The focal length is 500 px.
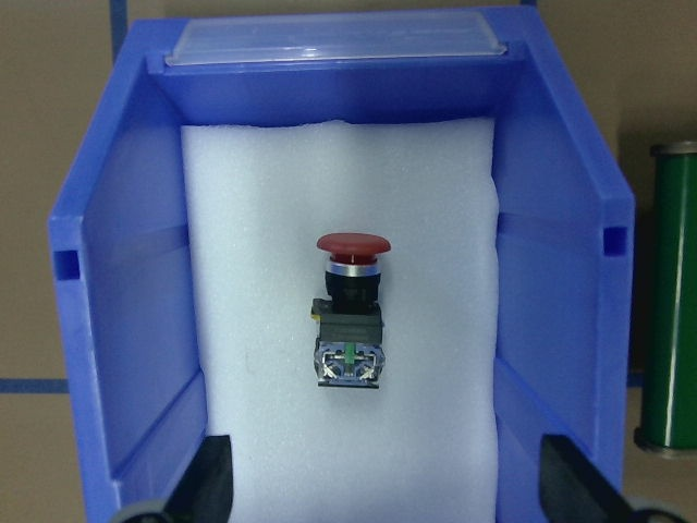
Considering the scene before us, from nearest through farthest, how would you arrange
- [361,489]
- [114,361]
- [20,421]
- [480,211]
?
[114,361] < [480,211] < [361,489] < [20,421]

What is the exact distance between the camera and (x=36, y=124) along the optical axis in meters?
0.299

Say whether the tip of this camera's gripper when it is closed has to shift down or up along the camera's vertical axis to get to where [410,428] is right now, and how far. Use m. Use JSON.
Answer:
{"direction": "down", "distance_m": 0.040}

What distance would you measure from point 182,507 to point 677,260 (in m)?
0.250

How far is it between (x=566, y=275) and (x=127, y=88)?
200mm

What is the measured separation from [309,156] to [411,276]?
0.286 feet

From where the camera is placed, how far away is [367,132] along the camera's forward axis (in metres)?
0.274

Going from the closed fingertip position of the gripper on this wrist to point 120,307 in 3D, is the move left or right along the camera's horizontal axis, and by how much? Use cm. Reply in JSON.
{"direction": "left", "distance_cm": 10.5}

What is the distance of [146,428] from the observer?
0.219 metres

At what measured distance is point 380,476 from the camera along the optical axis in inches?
11.90

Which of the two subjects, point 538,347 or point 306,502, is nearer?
point 538,347

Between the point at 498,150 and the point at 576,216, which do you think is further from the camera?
the point at 498,150

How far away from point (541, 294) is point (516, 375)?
0.186 ft

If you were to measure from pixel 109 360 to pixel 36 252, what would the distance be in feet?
0.538

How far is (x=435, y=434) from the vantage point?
0.985 ft

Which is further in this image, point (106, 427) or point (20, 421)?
point (20, 421)

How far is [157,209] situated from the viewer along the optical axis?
0.788ft

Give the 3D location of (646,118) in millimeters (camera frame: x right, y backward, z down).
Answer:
(179, -306, -88)

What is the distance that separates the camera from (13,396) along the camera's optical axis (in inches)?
12.77

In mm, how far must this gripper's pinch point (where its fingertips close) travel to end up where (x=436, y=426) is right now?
150

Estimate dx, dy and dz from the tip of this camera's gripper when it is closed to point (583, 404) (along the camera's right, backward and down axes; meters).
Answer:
(0.076, -0.033, -0.003)

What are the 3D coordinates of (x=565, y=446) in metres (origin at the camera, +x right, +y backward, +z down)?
(0.058, -0.135, 0.049)

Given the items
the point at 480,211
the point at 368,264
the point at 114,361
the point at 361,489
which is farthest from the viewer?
the point at 361,489

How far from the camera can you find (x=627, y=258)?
0.576 feet

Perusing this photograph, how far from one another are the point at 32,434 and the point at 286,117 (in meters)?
0.264

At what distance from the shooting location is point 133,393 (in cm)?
20.9

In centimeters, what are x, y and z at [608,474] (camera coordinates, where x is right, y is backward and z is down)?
(9.6, -18.7, 7.8)
